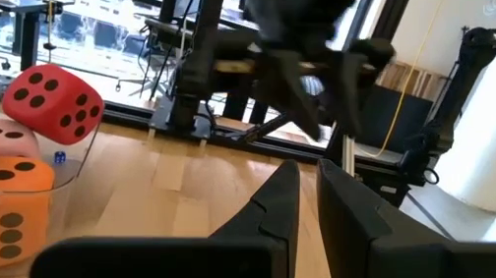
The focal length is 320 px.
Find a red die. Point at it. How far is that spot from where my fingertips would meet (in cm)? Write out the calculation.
Where the fingertips would meet: at (303, 173), depth ≈ 11.0 cm
Red die: at (52, 101), depth ≈ 39.2 cm
Ahead = object depth − fingertip depth = 39.2 − 11.0 = 28.2 cm
Right of the fingertips ≈ -28.5 cm
Down from the fingertips ≈ -3.9 cm
Straight-line distance = √(ahead² + right² + down²) = √(28.2² + (-28.5)² + (-3.9)²) = 40.3 cm
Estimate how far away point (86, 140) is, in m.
0.571
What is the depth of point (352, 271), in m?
0.070
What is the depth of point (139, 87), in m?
3.090
